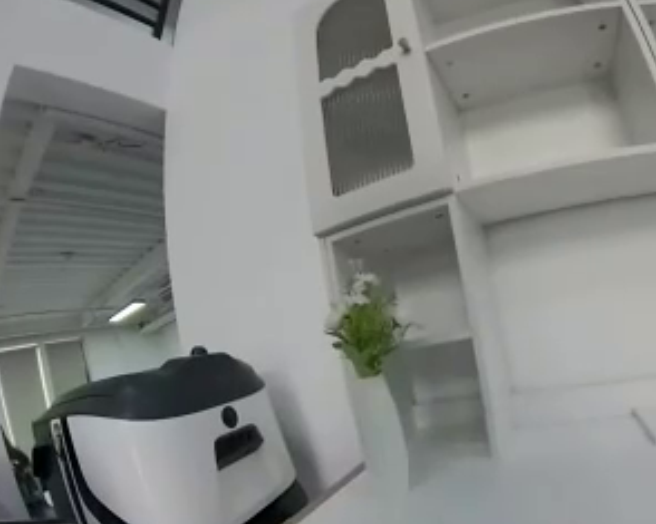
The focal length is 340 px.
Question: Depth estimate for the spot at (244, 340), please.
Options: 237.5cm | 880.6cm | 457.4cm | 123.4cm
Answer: 123.4cm

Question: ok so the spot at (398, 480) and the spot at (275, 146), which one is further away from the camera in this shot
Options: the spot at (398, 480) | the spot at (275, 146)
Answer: the spot at (275, 146)

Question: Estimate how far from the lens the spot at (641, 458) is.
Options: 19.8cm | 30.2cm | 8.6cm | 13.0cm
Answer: 30.2cm

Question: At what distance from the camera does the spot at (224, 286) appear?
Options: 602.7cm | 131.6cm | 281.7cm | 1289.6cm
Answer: 131.6cm

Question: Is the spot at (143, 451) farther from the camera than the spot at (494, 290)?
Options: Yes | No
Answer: No

